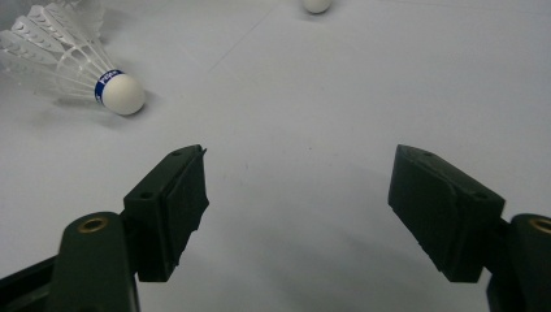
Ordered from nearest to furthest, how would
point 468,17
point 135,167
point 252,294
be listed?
1. point 252,294
2. point 135,167
3. point 468,17

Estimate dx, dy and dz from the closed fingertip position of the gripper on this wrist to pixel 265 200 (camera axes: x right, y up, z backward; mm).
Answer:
(-13, -15, -24)

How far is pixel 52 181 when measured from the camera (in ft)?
0.524

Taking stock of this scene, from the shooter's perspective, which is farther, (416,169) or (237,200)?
(237,200)

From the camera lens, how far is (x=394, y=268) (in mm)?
112

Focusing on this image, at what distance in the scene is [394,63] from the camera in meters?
0.189

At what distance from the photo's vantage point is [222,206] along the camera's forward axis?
0.137m

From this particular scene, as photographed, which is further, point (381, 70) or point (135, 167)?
point (381, 70)

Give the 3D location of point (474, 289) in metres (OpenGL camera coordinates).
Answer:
(0.074, -0.050, -0.104)

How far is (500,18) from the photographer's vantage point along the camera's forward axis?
208 mm

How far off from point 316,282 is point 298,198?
3.9cm

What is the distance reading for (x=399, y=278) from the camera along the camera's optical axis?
10.9 cm

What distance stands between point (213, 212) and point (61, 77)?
13.3 centimetres

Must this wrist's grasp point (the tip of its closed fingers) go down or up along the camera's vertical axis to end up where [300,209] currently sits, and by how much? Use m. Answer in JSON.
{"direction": "down", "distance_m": 0.019}

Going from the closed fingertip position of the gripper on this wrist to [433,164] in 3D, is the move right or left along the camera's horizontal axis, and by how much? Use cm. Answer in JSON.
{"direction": "right", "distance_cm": 3.7}

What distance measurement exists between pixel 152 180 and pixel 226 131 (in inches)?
3.76

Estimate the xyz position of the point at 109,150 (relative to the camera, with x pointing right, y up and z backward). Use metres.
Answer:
(-0.100, 0.003, -0.170)

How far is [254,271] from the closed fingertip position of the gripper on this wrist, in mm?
45

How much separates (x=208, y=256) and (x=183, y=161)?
58mm

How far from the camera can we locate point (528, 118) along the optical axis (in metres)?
0.150

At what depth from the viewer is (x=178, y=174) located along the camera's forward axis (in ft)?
0.257

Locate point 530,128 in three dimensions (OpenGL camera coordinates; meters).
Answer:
(0.133, 0.014, -0.146)

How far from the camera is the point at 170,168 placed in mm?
80

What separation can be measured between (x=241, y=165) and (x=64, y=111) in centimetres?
14.6

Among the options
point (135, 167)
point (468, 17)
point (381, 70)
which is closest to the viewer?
point (135, 167)

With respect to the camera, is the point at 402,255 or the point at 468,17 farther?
the point at 468,17

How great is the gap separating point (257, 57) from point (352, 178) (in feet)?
0.400
